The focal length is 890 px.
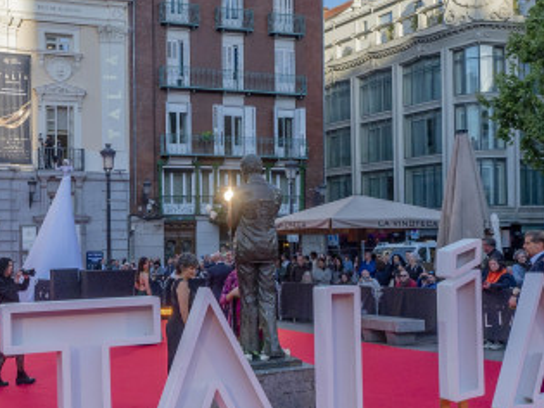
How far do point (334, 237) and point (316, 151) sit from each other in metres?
5.92

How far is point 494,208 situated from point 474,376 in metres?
37.5

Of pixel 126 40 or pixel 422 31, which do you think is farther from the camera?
pixel 422 31

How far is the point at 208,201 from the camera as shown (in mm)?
37302

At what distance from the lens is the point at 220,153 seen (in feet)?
123

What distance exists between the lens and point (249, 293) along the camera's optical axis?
26.2 ft

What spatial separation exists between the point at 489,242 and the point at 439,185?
957 inches

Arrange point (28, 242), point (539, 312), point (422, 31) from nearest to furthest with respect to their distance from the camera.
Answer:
point (539, 312) < point (28, 242) < point (422, 31)

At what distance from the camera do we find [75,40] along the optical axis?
113ft

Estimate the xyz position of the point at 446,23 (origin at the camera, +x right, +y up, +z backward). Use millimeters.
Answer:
(8634, 9004, -44642)

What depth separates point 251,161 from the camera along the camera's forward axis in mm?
7797

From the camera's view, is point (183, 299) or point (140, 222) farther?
point (140, 222)

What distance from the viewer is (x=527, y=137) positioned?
26.8 meters

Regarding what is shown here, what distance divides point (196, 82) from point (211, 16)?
2.97 meters

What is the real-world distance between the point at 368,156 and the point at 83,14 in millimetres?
21799

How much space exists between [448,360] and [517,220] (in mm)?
37985

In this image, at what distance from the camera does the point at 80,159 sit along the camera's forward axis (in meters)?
34.1

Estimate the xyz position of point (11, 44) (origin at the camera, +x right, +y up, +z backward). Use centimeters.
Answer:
(-986, 604, -3312)

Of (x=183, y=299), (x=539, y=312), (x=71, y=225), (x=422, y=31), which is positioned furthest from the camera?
(x=422, y=31)

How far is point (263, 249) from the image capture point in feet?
25.9

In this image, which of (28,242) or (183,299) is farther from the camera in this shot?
(28,242)

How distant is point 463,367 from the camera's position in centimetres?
693

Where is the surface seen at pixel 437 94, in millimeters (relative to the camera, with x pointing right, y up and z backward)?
(8242, 5510, -44949)
